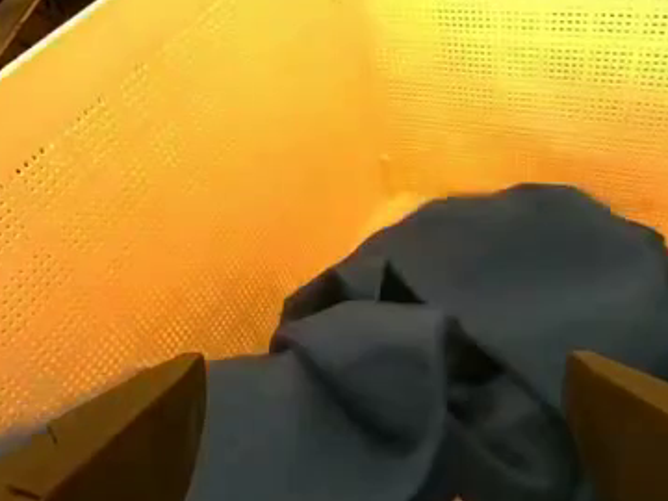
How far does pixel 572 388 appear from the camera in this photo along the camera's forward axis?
0.347 ft

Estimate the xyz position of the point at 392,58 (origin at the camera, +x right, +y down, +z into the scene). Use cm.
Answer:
(3.6, -11.8, 37.5)

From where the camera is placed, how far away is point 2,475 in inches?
2.42

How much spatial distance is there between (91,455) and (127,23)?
8.26 inches

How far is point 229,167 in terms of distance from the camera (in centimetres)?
29.7

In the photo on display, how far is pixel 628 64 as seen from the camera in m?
0.31

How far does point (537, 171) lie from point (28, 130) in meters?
0.29

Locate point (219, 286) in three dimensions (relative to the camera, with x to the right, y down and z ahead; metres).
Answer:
(-0.058, 0.019, 0.305)

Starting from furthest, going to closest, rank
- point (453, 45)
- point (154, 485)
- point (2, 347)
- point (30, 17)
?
1. point (30, 17)
2. point (453, 45)
3. point (2, 347)
4. point (154, 485)

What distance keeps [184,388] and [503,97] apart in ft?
1.03

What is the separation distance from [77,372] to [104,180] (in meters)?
0.08

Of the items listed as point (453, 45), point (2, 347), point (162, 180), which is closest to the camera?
point (2, 347)

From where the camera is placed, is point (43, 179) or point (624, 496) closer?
point (624, 496)

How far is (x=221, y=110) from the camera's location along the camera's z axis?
0.29 m

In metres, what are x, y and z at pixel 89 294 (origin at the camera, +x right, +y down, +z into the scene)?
(-0.098, 0.018, 0.240)

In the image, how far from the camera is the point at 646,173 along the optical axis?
0.35 metres

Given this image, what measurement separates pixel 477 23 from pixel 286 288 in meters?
0.18

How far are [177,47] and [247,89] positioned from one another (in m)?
0.05

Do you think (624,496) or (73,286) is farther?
(73,286)

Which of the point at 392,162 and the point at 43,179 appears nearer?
the point at 43,179

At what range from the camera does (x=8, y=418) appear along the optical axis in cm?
21.7

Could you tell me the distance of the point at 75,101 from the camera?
0.730ft

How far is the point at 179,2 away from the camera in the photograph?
255mm
